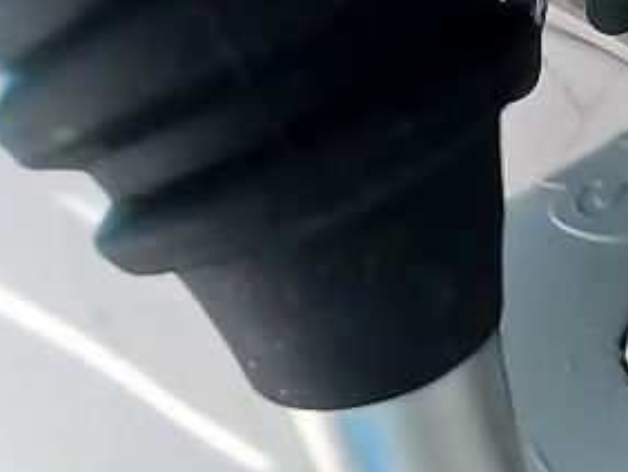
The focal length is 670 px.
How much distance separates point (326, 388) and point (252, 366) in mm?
11

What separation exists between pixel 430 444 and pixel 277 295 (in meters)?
0.03

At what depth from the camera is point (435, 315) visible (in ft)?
0.22

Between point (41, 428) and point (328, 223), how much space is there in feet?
2.32

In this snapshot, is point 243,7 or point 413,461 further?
point 413,461

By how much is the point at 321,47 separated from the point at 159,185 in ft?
0.07

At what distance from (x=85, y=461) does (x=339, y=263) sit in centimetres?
69.4

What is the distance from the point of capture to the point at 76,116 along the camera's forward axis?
58 mm

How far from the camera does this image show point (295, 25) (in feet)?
0.16

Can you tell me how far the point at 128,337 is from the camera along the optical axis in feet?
2.17

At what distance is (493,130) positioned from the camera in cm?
6.7

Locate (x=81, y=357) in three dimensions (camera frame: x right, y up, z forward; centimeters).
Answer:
(-23.7, -12.4, 66.9)

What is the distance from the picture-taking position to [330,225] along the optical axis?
60mm

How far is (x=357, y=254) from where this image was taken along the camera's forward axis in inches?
2.48

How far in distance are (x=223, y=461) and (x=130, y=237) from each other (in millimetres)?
638

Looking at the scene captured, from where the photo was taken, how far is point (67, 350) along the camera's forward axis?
670 mm

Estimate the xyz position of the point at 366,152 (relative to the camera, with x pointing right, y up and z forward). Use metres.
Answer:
(0.004, 0.007, 0.057)

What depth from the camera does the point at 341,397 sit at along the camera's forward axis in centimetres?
7.1

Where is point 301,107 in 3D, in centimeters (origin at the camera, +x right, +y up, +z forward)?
(-0.1, 1.0, 5.3)

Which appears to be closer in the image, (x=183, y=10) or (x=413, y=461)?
(x=183, y=10)
